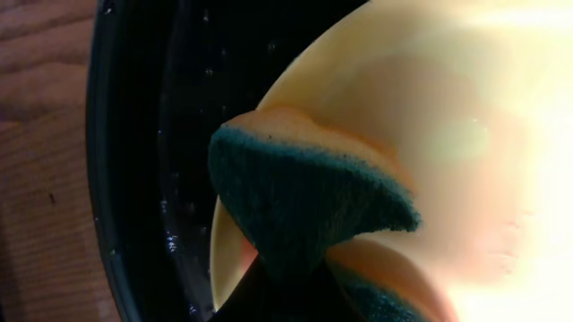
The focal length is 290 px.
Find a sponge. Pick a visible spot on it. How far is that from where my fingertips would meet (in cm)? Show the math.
Where the fingertips would meet: at (285, 264), depth ≈ 9.5 cm
Sponge: at (313, 184), depth ≈ 8.1 cm
Forward = object depth - fingertip depth = 8.1 - 9.5 = -1.4 cm
Right of the fingertips ≈ 0.8 cm
Down from the fingertips ≈ -2.7 cm
Total distance = √(forward² + right² + down²) = √((-1.4)² + 0.8² + (-2.7)²) = 3.1 cm
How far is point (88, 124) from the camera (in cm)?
11.4
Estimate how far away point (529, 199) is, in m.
0.09
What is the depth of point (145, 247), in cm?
11.3
